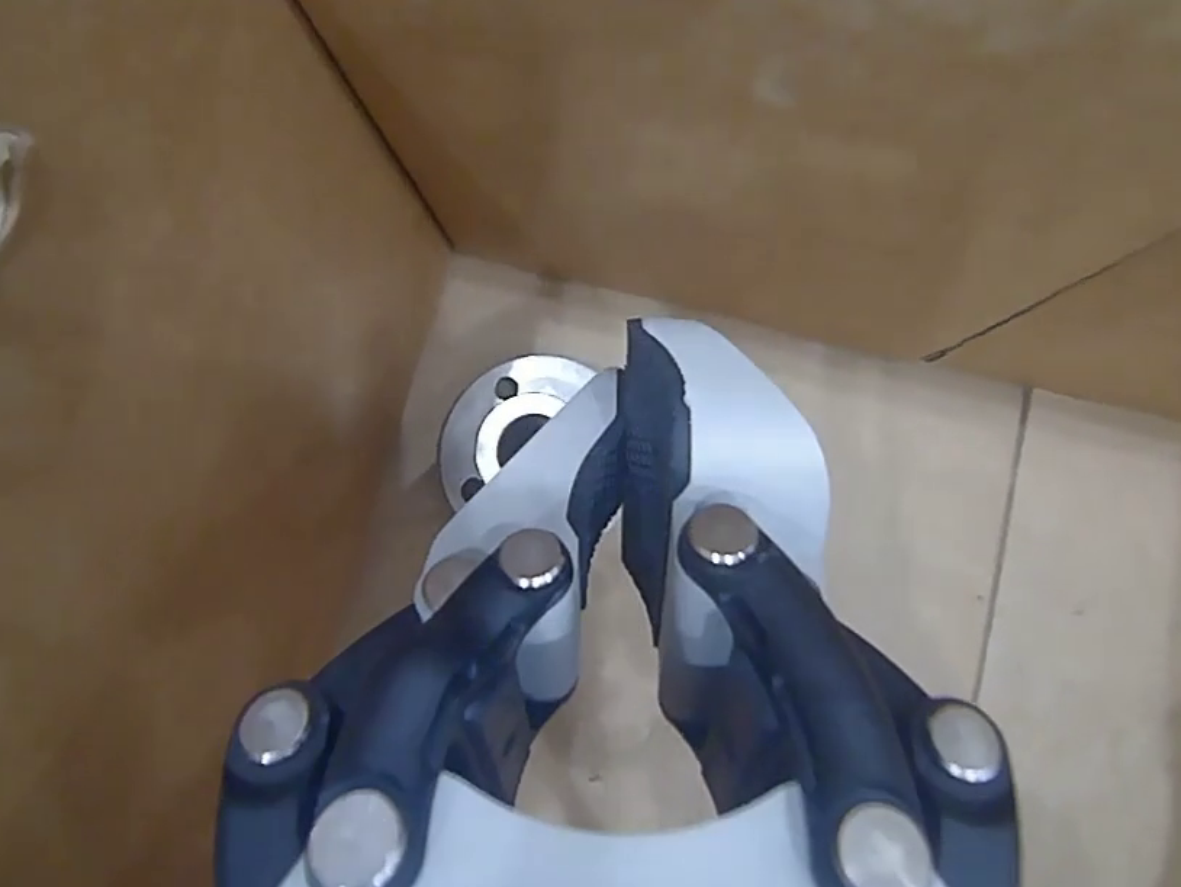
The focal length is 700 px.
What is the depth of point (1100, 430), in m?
0.204
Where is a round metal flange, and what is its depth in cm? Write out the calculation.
Position in the image: (517, 398)
Edges: (440, 472), (556, 355)
Size in the image = sqrt((556 - 440)^2 + (472 - 355)^2) = 165 px
Real size: about 4.7 cm
Depth = focal length * real size / size in the image = 700 * 4.7 / 165 = 19.9 cm
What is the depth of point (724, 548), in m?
0.084
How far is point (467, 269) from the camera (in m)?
0.214
